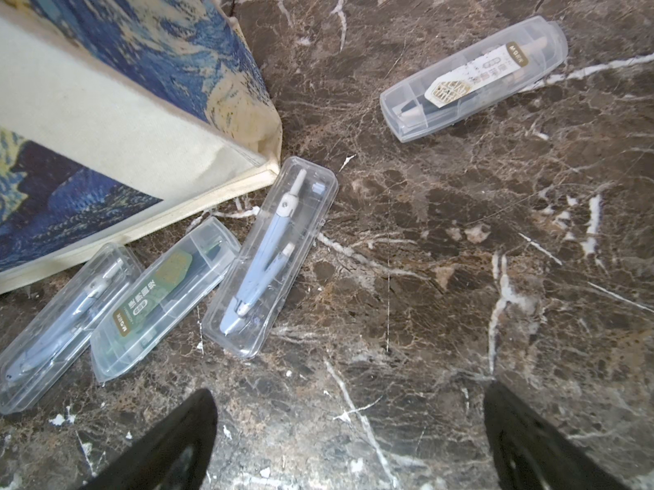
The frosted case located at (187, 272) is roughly 0.044 m across.
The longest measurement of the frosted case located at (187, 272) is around 0.137 m.
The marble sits 0.182 m from the camera.
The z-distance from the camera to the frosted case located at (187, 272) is 0.206 m.
